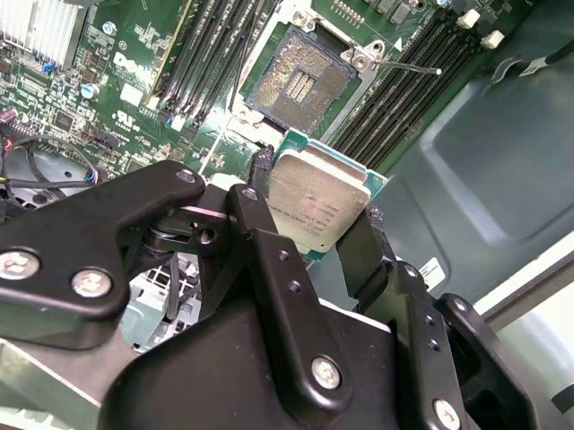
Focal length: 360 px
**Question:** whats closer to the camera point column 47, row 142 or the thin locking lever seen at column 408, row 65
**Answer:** thin locking lever seen at column 408, row 65

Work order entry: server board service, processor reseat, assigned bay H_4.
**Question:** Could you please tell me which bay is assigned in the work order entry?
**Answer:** The assigned bay is H_4.

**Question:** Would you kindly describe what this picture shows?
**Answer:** Black gripper fingers fastened with silver screws are holding a processor over a green circuit board with an open socket and rows of dark memory slots, beside a smooth grey surface.

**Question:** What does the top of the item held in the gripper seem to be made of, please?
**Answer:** Its top seems to be made of metal, with a dull silvery finish.

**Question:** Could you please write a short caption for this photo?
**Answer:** A black robotic gripper holds a processor near an empty socket on a green motherboard.

